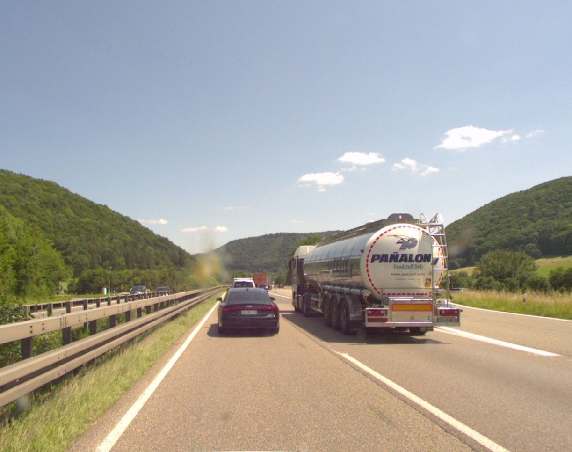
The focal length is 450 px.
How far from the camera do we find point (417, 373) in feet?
25.2

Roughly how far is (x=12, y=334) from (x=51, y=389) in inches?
63.7

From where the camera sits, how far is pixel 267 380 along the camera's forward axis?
269 inches

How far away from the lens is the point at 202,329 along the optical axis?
14.4 meters

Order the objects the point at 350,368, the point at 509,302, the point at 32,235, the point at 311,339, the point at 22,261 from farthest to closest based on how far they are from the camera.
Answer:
the point at 32,235 > the point at 22,261 > the point at 509,302 > the point at 311,339 > the point at 350,368

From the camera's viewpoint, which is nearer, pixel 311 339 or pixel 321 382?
pixel 321 382

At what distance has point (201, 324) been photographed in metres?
16.4

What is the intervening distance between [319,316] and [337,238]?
4.30 metres

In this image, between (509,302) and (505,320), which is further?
(509,302)

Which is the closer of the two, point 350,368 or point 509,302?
point 350,368

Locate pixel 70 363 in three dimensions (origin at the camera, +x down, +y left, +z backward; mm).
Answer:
(1792, 2889, -5561)

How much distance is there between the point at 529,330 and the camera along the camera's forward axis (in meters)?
15.0

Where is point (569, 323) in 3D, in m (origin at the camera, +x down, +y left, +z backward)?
(3.64, -10.28, -17.92)

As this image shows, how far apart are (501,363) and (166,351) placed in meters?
6.68

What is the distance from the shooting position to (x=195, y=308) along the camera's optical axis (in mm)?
22912

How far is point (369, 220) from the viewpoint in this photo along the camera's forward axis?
48.7ft

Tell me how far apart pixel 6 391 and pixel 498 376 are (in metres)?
6.99

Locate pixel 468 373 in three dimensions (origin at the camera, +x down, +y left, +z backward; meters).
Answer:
(2.43, -2.96, -7.71)

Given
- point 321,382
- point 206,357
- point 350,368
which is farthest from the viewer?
point 206,357

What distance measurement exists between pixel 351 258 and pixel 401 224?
6.14ft

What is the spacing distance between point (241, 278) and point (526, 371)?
22.2m

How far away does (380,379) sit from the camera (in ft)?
23.3

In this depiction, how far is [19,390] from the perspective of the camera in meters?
4.07
